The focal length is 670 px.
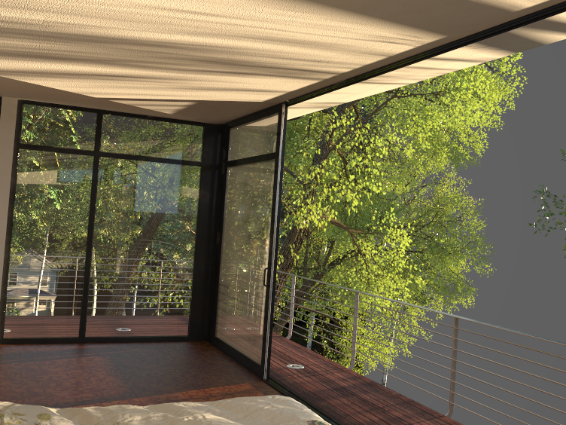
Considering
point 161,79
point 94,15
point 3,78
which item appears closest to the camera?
point 94,15

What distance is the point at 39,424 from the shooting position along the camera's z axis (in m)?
2.49

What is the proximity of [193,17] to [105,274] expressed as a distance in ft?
16.4

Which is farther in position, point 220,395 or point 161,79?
point 220,395

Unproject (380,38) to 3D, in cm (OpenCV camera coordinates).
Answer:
(51, -91, 344)

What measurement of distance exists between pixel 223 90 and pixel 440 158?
12.8 m

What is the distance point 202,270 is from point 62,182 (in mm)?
1781

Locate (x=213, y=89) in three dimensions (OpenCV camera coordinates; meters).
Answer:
(-0.51, -0.90, 4.91)

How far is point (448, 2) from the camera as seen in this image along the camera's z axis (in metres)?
2.76

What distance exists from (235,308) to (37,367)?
74.5 inches

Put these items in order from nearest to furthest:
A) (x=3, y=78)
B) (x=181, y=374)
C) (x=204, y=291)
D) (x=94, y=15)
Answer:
(x=94, y=15), (x=3, y=78), (x=181, y=374), (x=204, y=291)

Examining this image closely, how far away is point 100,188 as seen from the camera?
7.29 metres

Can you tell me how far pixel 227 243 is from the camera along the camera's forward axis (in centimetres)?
727

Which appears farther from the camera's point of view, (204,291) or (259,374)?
(204,291)

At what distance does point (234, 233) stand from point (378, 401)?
8.07 feet

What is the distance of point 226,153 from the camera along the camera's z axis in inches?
296

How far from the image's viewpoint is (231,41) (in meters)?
3.30

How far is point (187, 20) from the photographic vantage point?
2.83m

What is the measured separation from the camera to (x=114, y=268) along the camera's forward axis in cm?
735

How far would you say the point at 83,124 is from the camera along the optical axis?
23.7 ft

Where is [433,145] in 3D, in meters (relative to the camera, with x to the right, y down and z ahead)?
(3.86, -1.72, 16.77)

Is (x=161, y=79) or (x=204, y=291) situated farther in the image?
(x=204, y=291)

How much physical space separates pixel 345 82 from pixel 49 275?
3.98m
